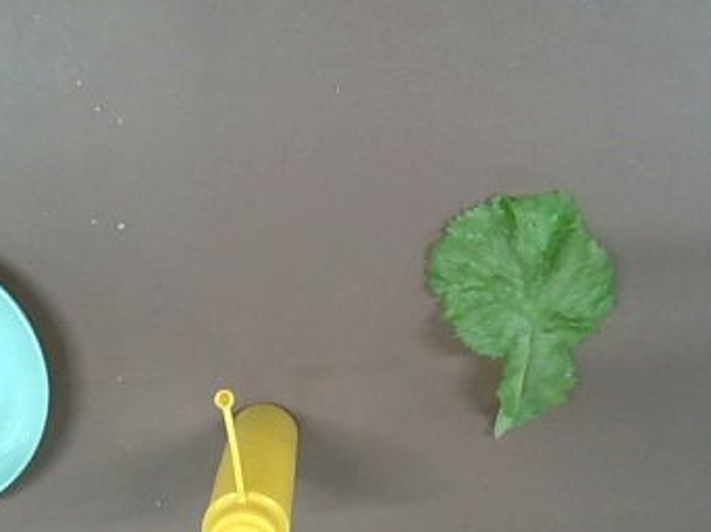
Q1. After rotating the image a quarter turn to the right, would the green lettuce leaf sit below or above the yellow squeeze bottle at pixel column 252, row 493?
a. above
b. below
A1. b

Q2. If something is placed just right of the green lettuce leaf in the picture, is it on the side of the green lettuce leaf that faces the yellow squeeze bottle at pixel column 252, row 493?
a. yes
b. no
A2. b

